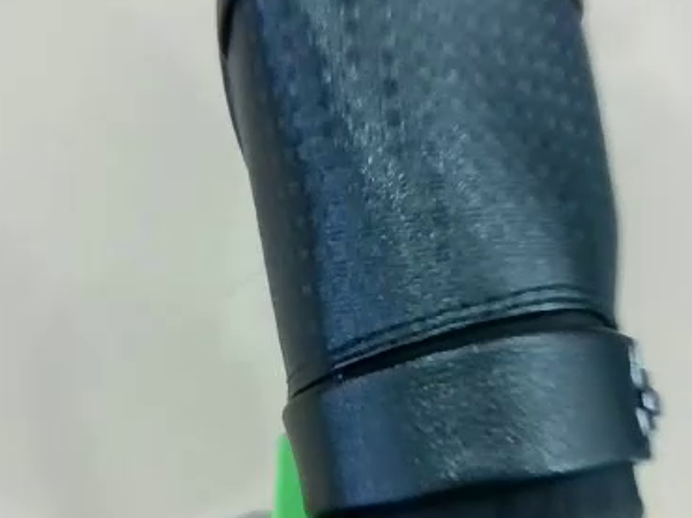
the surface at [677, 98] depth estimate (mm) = 287
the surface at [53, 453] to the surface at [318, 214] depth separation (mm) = 221
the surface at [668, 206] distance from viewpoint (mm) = 296
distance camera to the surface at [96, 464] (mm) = 324
